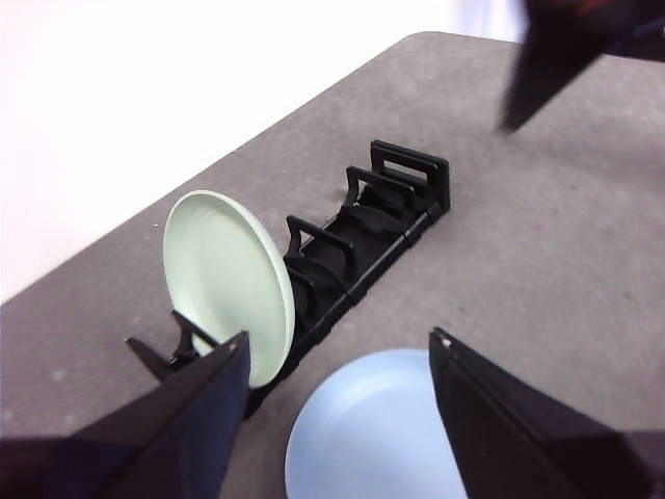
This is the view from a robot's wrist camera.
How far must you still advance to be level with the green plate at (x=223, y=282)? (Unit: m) roughly 0.330 m
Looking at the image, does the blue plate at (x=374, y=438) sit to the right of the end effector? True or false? true
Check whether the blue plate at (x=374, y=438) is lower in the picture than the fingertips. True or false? true
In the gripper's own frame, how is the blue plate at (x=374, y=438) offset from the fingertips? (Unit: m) right by 0.031 m, then down by 0.238 m, then forward by 0.227 m
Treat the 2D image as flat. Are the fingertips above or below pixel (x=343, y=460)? above
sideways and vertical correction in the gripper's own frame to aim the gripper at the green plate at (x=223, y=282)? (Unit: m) left by 0.120 m, then down by 0.130 m
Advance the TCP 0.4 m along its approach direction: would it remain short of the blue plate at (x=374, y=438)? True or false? false
